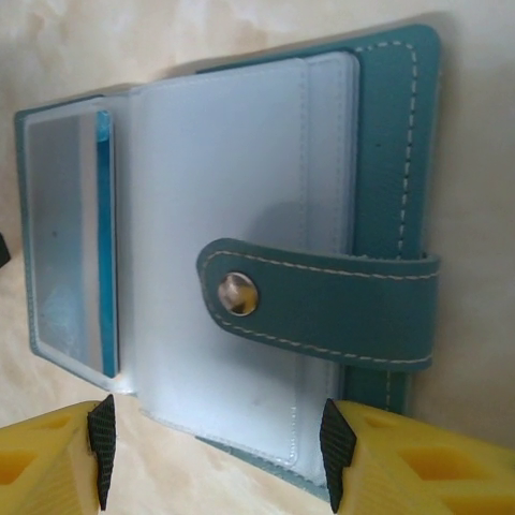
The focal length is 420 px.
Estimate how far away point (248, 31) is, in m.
0.10
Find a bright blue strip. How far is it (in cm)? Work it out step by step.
Pixel: (104, 236)
Edge pixels: (103, 112), (109, 376)
Span in pixels = √((109 - 103)² + (376 - 112)²) = 264 px
Real span ≈ 8.5 cm
Distance = focal length × real span / span in pixels = 420 × 8.5 / 264 = 13.5 cm
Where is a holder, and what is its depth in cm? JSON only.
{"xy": [386, 140], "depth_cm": 8.1}
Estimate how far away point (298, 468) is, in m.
0.10
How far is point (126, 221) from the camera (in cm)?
12.8
